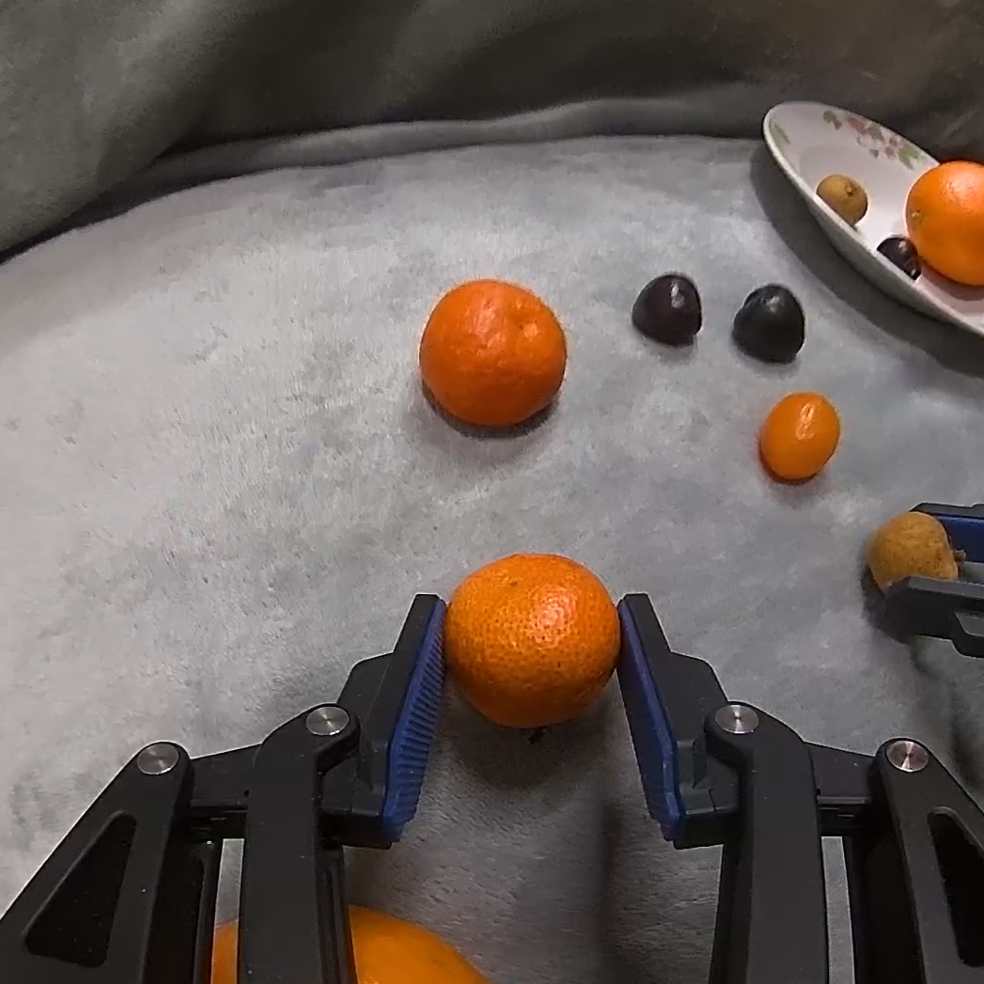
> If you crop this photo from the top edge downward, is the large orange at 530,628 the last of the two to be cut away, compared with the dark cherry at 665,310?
yes
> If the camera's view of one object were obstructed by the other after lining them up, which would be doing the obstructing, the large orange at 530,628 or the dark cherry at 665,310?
the large orange
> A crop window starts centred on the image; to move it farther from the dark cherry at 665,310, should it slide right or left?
left
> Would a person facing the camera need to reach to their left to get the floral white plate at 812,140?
yes
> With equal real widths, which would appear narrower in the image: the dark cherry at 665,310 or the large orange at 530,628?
the dark cherry
